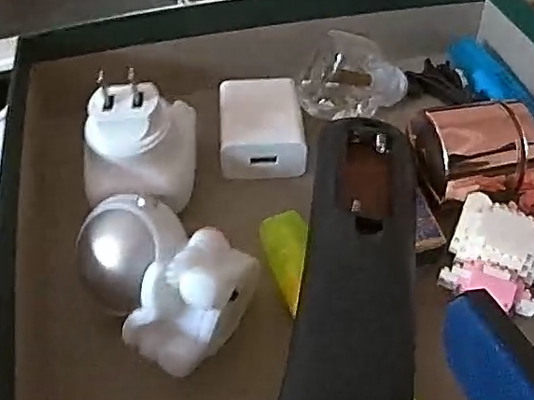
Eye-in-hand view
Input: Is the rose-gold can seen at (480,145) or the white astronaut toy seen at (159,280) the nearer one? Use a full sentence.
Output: Depth-wise, of the rose-gold can seen at (480,145) and the white astronaut toy seen at (159,280), the nearer is the white astronaut toy.
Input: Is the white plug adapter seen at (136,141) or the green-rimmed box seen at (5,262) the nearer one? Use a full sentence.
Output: Depth-wise, of the white plug adapter seen at (136,141) and the green-rimmed box seen at (5,262), the nearer is the green-rimmed box.
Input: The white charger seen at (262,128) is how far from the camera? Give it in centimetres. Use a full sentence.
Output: Along the camera's viewing axis, the white charger seen at (262,128) is 26.0 centimetres out.
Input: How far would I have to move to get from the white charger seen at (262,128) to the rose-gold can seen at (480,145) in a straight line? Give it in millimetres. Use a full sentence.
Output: The distance separating the white charger seen at (262,128) and the rose-gold can seen at (480,145) is roughly 98 millimetres.
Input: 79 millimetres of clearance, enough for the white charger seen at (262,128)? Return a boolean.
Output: true
